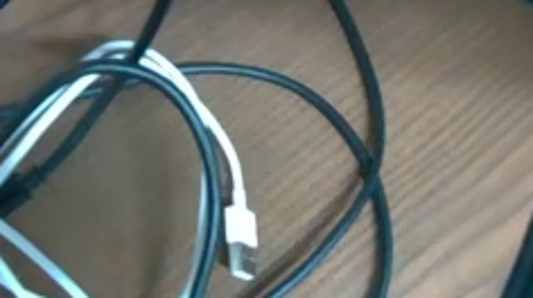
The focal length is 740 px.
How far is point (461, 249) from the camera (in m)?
0.298
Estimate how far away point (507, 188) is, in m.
0.310
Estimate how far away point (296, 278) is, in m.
0.280
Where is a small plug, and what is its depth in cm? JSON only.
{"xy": [242, 226], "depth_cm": 28.1}
